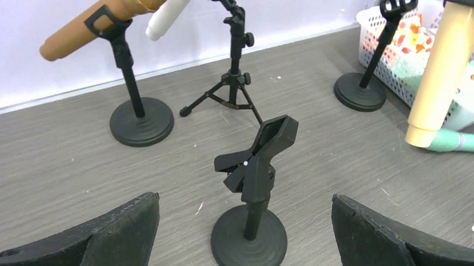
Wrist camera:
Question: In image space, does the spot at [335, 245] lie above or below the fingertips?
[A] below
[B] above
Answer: [A] below

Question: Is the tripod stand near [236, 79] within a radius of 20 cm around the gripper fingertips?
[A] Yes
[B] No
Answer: [B] No

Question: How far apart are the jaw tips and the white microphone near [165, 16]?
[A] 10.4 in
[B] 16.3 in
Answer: [B] 16.3 in

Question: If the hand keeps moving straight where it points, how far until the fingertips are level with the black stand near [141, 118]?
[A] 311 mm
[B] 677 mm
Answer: [A] 311 mm

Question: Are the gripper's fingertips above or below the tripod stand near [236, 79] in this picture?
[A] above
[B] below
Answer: [B] below

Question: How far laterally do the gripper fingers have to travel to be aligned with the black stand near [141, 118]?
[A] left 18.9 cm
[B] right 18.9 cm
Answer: [A] left 18.9 cm

